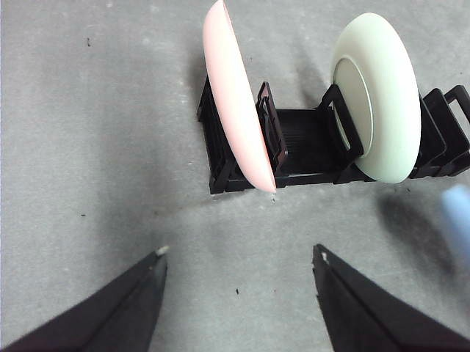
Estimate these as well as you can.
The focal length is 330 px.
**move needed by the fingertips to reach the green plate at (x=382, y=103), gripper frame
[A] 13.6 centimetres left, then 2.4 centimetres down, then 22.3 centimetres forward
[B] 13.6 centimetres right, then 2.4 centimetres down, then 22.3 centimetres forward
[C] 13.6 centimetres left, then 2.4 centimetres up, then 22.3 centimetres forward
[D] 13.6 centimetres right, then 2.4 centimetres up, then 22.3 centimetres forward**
[D]

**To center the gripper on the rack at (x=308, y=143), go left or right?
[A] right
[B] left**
[A]

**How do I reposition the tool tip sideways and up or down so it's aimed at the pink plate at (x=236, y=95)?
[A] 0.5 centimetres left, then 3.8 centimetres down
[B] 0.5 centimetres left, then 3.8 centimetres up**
[B]

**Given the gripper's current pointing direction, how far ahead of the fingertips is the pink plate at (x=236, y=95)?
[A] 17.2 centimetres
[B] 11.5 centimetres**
[A]

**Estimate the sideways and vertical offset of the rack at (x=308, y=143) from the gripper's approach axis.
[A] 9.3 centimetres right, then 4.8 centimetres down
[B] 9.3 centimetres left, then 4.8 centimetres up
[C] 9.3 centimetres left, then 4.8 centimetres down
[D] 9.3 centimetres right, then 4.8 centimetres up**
[A]

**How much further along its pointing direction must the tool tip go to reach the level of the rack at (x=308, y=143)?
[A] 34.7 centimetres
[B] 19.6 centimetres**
[A]

